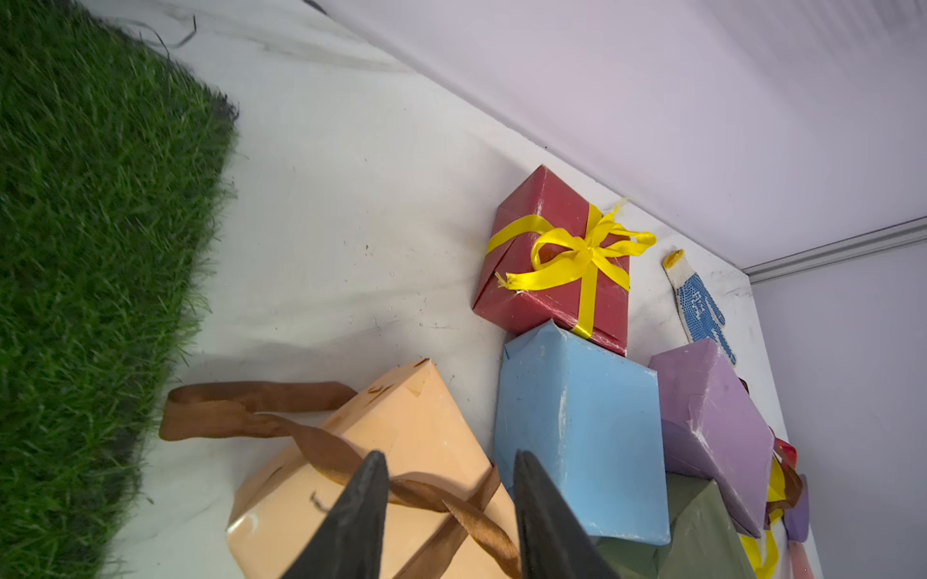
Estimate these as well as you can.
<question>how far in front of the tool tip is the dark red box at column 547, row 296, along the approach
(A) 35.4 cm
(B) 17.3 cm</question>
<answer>(B)</answer>
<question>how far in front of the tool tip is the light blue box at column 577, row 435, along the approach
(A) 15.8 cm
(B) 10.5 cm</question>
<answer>(B)</answer>
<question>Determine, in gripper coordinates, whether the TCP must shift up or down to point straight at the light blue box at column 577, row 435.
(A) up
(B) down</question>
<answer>(B)</answer>
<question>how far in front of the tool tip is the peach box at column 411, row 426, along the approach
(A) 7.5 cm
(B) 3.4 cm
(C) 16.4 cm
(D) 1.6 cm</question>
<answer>(A)</answer>
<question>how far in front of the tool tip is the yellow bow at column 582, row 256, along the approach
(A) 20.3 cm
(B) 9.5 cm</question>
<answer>(A)</answer>
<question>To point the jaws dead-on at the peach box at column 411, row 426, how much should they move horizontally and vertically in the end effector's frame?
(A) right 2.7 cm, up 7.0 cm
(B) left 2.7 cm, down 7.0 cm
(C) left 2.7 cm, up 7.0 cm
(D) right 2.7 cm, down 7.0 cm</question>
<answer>(B)</answer>
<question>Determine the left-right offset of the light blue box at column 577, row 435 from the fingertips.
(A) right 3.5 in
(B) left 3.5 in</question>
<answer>(A)</answer>
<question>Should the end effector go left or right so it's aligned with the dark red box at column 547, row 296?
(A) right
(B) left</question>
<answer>(A)</answer>
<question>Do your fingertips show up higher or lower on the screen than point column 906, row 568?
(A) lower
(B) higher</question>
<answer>(B)</answer>
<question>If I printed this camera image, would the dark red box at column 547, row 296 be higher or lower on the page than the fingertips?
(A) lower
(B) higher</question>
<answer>(B)</answer>
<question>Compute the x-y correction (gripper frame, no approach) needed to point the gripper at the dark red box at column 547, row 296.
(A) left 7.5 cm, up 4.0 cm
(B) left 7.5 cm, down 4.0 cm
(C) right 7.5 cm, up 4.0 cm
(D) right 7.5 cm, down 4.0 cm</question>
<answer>(D)</answer>
